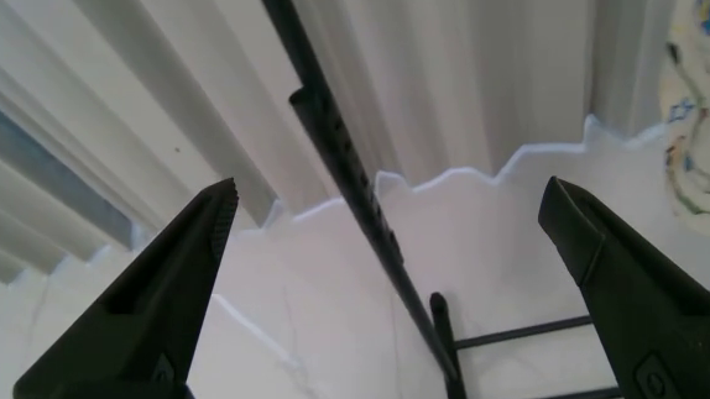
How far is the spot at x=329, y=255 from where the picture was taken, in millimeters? 1130 millimeters.
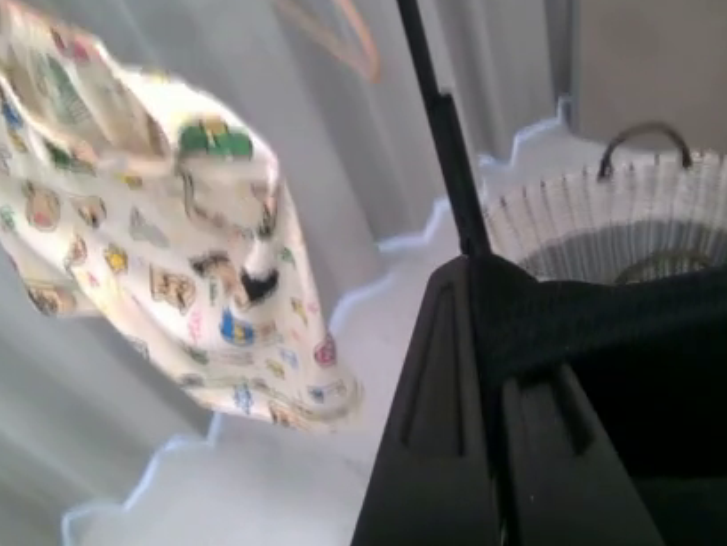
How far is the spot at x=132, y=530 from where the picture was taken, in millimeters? 1228 millimeters.
